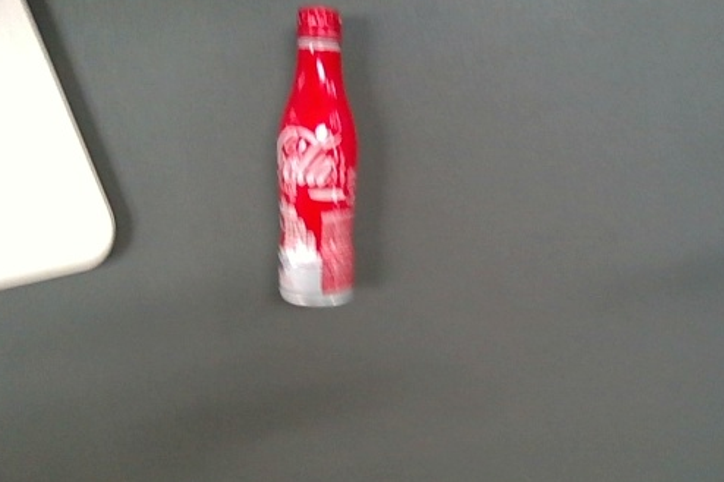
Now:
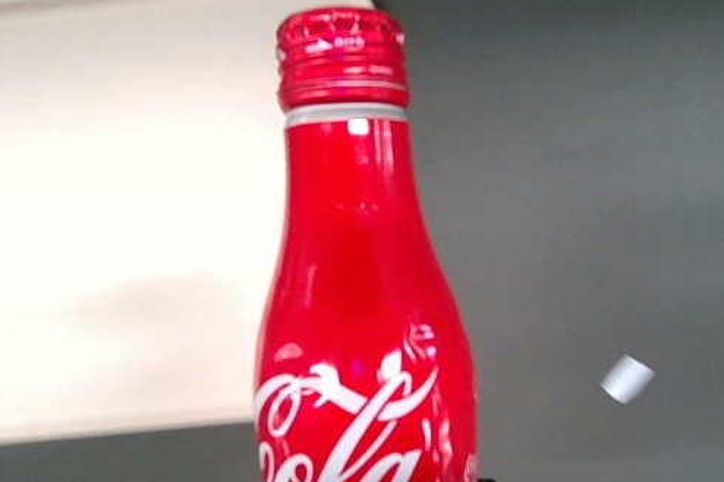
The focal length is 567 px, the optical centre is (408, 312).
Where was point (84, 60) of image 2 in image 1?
out of view
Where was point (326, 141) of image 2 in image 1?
moved
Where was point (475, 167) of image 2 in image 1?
[118, 18]
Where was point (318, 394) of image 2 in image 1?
moved
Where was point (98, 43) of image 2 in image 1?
out of view
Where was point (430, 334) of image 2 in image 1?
moved
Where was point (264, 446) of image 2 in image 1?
moved
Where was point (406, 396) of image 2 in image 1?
moved
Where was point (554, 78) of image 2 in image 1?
out of view
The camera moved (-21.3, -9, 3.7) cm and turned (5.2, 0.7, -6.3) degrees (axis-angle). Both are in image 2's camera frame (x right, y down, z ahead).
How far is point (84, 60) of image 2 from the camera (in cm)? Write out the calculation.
Match in image 1: out of view, so can't triangulate
Estimated depth ~ 32.4 cm
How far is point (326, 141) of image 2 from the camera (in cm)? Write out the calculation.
Match in image 1: it moved, so can't triangulate
Estimated depth ~ 11.1 cm
